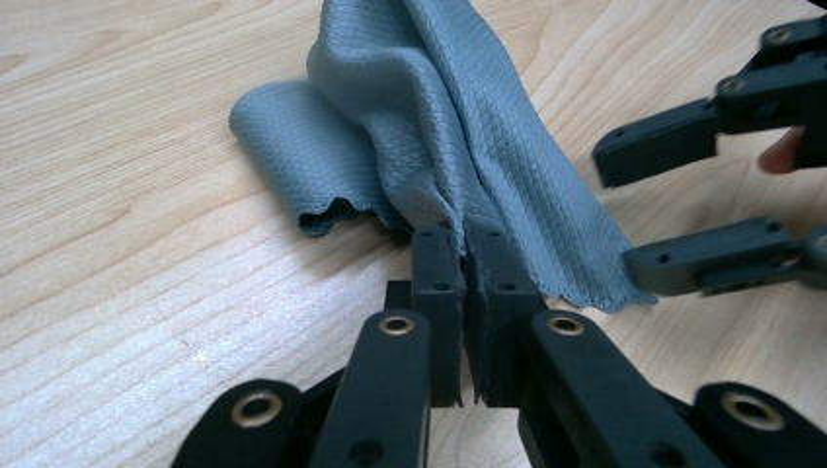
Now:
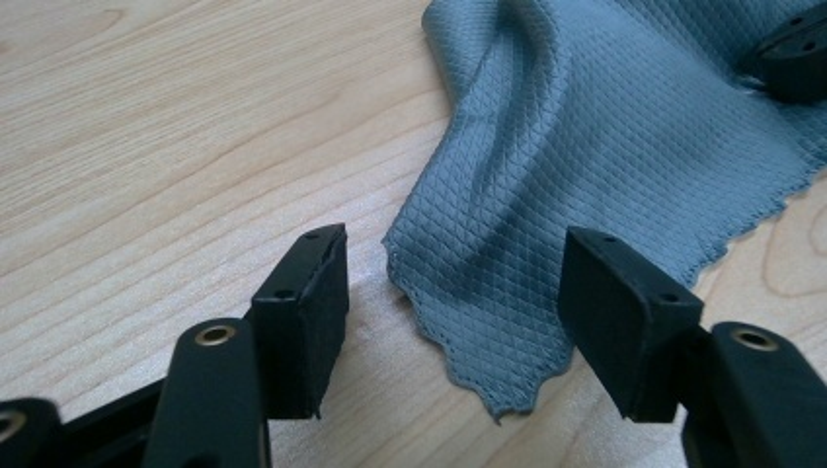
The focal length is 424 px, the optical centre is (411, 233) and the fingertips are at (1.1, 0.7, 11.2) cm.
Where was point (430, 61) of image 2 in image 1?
[244, 163]
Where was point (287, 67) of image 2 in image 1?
[72, 177]
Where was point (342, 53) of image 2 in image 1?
[140, 159]
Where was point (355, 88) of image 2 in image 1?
[149, 201]
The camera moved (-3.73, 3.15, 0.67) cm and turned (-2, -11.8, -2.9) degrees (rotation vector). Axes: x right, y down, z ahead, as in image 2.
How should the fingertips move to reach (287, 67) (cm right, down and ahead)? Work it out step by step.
Match in image 1: (72, 177)
Lens distortion: small
Corrected for the turn = (72, 177) rotated by (2, 11.8, 2.9) degrees = (198, 157)
Shift in y = 157 - 67 = 90 px
Pixels from centre = 157 - 233 = -76 px
Depth = (focal length * move down - pixels from centre * move ahead) / shift = (424 * 3.15 - (-76) * 0.67) / 90 = (1335.6 - (-50.92)) / 90 = 1386.52 / 90 = 15.4 cm
Right of the camera = (x - centre x) * depth / focal length = (287 - 411) * 15.4 / 424 = -4.5 cm
Down from the camera = (y - centre y) * depth / focal length = (67 - 233) * 15.4 / 424 = -6.0 cm
Offset = (right, down, depth) - fingertips = (-4.5, -6.0, 15.4) - (1.1, 0.7, 11.2) = (-5.6, -6.7, 4.2) cm
Between the fingers? no
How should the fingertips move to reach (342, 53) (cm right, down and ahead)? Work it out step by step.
Match in image 1: (140, 159)
Lens distortion: small
Corrected for the turn = (140, 159) rotated by (2, 11.8, 2.9) degrees = (253, 141)
Shift in x = 253 - 342 = -89 px
Pixels from centre = 253 - 411 = -158 px
Depth = (focal length * move right - pixels from centre * move ahead) / shift = (424 * (-3.73) - (-158) * 0.67) / (-89) = (-1581.52 - (-105.86)) / (-89) = -1475.66 / (-89) = 16.6 cm
Right of the camera = (x - centre x) * depth / focal length = (342 - 411) * 16.6 / 424 = -2.7 cm
Down from the camera = (y - centre y) * depth / focal length = (53 - 233) * 16.6 / 424 = -7.0 cm
Offset = (right, down, depth) - fingertips = (-2.7, -7.0, 16.6) - (1.1, 0.7, 11.2) = (-3.8, -7.7, 5.4) cm
Between the fingers? no
